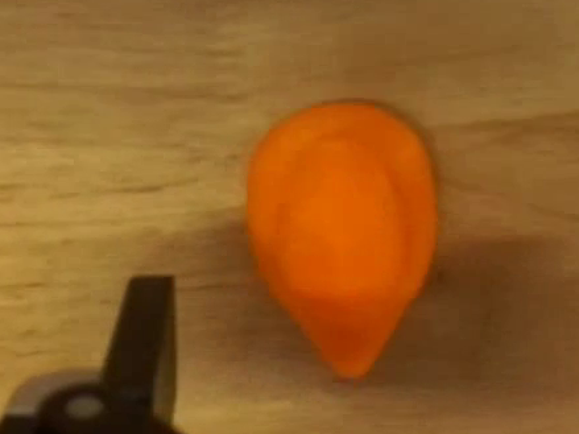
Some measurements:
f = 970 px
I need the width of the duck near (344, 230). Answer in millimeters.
Best guess: 37 millimeters.
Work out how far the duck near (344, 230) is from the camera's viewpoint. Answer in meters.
I'd say 0.18 meters.
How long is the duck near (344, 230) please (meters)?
Probably 0.06 meters.
